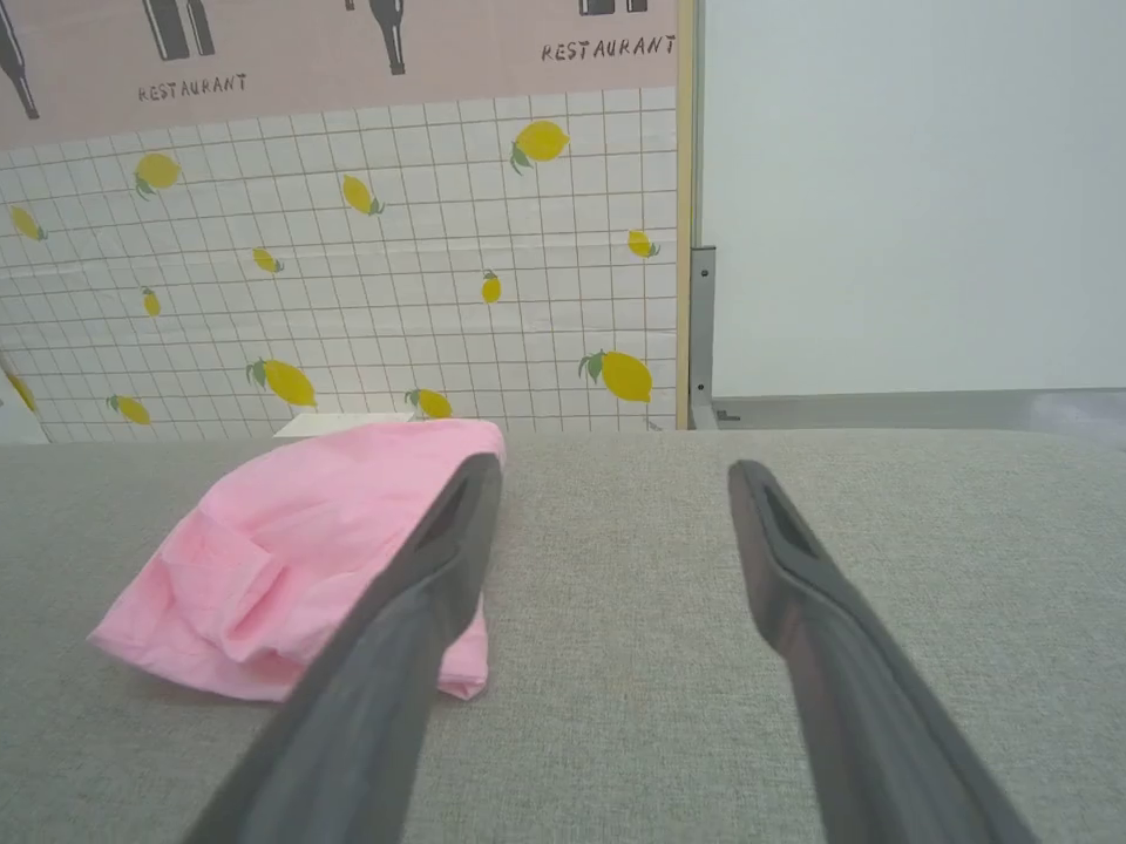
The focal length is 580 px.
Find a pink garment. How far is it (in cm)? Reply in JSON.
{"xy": [224, 617], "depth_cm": 23.0}
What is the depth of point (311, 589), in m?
0.228
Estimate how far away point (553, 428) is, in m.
0.988
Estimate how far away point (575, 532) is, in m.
0.321
